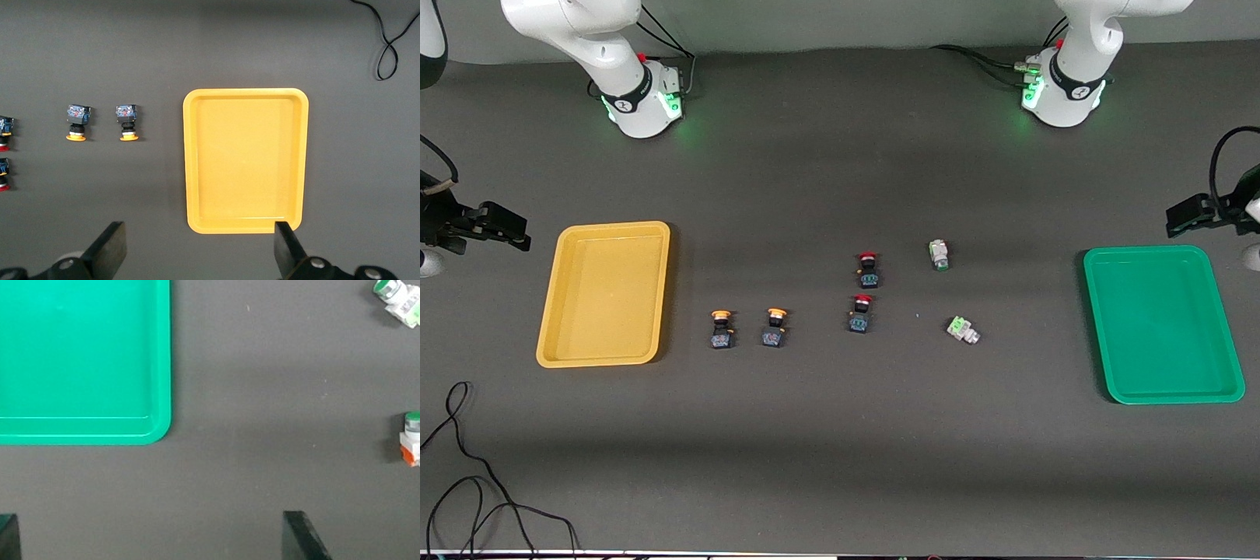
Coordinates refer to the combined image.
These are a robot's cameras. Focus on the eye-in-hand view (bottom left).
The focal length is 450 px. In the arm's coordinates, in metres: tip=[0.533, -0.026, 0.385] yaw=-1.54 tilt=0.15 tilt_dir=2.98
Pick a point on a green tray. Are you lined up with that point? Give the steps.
Green tray: at (44, 298)
Spot straight below the gripper: (181, 349)
Offset right in the image ≈ -0.160 m
Offset up in the image ≈ 0.065 m
Image right, in the arm's axes = (cos(yaw), sin(yaw)) = (cos(-1.54), sin(-1.54)) = (0.031, -1.000)
Image up, in the arm's axes = (-sin(yaw), cos(yaw)) = (1.000, 0.031)
Move = offset right * image right + offset up * image up = -0.160 * (0.031, -1.000) + 0.065 * (1.000, 0.031) = (0.060, 0.162) m
Target = tip + move = (0.533, -0.026) + (0.060, 0.162) = (0.593, 0.136) m
Length of the move = sqrt(0.060^2 + 0.162^2) = 0.173 m
Lined up (within 0.02 m)? 0.173 >= 0.02, so no
